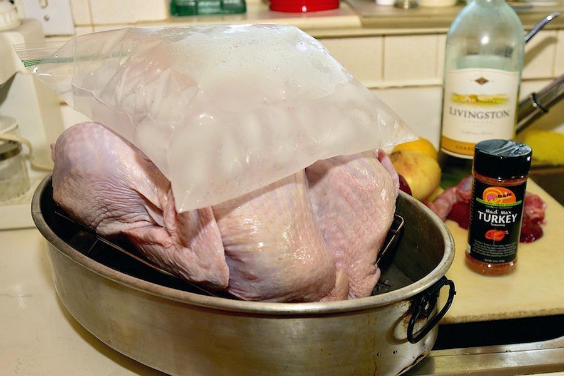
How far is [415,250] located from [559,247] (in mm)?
318

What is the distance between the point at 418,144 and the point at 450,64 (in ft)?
0.53

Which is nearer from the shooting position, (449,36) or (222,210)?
(222,210)

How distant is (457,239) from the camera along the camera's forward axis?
0.94 m

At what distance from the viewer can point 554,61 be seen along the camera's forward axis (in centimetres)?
122

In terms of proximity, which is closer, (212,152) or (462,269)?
(212,152)

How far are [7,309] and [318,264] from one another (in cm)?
44

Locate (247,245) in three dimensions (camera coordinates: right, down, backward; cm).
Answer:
(-3, 6, -57)

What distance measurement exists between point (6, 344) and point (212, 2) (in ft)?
2.59

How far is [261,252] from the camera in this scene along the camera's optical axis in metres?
0.57

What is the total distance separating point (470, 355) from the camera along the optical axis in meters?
0.69

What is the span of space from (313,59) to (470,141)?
0.55 meters

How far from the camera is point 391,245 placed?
0.75 meters

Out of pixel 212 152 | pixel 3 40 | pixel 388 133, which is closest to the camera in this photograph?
pixel 212 152

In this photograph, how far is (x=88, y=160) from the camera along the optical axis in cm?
64

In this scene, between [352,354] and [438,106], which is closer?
[352,354]

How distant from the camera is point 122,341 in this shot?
24.3 inches

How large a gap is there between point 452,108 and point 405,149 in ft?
0.37

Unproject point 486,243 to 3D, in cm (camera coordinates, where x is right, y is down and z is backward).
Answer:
(28, 8, -81)

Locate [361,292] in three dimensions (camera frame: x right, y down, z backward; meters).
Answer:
(0.09, 0.12, -0.68)

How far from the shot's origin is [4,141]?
0.99 metres

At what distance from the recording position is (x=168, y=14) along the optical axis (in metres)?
1.20

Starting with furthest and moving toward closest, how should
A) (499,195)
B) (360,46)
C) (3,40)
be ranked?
(360,46) > (3,40) > (499,195)
